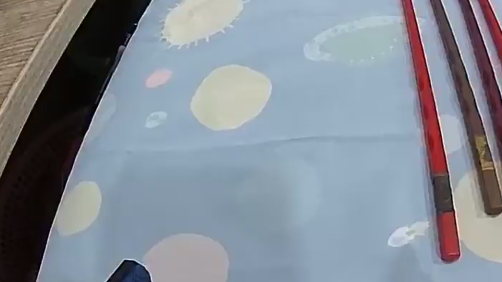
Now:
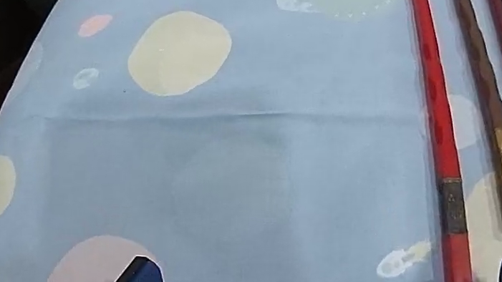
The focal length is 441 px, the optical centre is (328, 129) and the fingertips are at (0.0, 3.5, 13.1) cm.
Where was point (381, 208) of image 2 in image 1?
[390, 199]
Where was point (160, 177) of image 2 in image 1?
[222, 189]
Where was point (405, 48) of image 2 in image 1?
[405, 82]
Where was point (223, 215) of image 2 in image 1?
[272, 213]
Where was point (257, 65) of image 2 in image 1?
[292, 103]
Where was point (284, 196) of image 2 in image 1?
[317, 196]
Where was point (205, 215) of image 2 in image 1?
[258, 214]
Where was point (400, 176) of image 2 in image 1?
[403, 176]
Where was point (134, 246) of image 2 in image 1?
[204, 240]
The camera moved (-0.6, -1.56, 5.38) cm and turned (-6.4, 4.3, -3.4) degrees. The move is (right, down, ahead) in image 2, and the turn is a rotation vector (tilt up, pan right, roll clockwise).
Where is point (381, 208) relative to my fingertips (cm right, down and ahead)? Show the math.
Same point in image 1: (390, 199)
Lens distortion: small
Without the rotation = (390, 199) rotated by (6.4, -4.3, 3.4) degrees = (353, 151)
Disparity in y = 151 − 208 = -57 px
Pixels from centre = 151 − 129 = 22 px
Depth = (focal length × move down − pixels from centre × move ahead) ÷ disparity = (441 × (-1.56) − 22 × 5.38) ÷ (-57) = (-687.96 − 118.36) ÷ (-57) = -806.32 ÷ (-57) = 14.1 cm
Right of the camera = (x − centre x) × depth ÷ focal length = (381 − 328) × 14.1 ÷ 441 = 1.7 cm
Down from the camera = (y − centre y) × depth ÷ focal length = (208 − 129) × 14.1 ÷ 441 = 2.5 cm
From the fingertips = (right, down, depth) − fingertips = (1.7, 2.5, 14.1) − (0.0, 3.5, 13.1) = (1.7, -1.0, 1.0) cm
If I closed now, would that point be between the fingertips? maybe
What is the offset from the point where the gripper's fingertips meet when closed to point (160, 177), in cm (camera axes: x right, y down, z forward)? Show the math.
Same point in image 1: (222, 189)
Lens distortion: small
Without the rotation = (222, 189) rotated by (6.4, -4.3, 3.4) degrees = (185, 133)
Disparity in y = 133 − 177 = -44 px
Pixels from centre = 133 − 129 = 4 px
Depth = (focal length × move down − pixels from centre × move ahead) ÷ disparity = (441 × (-1.56) − 4 × 5.38) ÷ (-44) = (-687.96 − 21.52) ÷ (-44) = -709.48 ÷ (-44) = 16.1 cm
Right of the camera ≈ -6.5 cm
Down from the camera ≈ 1.9 cm
From the fingertips = (right, down, depth) − fingertips = (-6.5, 1.9, 16.1) − (0.0, 3.5, 13.1) = (-6.5, -1.6, 3.0) cm
If I closed now, would that point be between the fingertips? no
